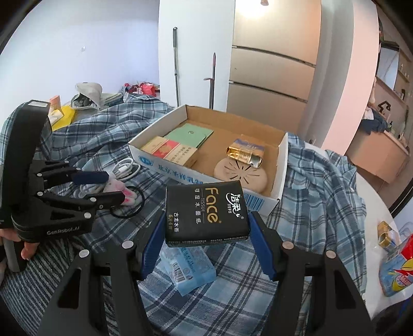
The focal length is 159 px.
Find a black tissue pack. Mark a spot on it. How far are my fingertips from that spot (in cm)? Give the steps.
Where the fingertips would meet: pixel (207, 216), depth ≈ 12.9 cm
Black tissue pack: pixel (206, 212), depth ≈ 11.4 cm
Ahead = object depth - fingertip depth = 11.4 - 12.9 = -1.5 cm
Right of the fingertips ≈ 0.0 cm
Down from the fingertips ≈ -0.8 cm
Straight-line distance = √(ahead² + right² + down²) = √((-1.5)² + 0.0² + (-0.8)²) = 1.7 cm
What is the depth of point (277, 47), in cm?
62.7
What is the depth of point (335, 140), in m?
0.875
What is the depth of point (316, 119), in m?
1.117
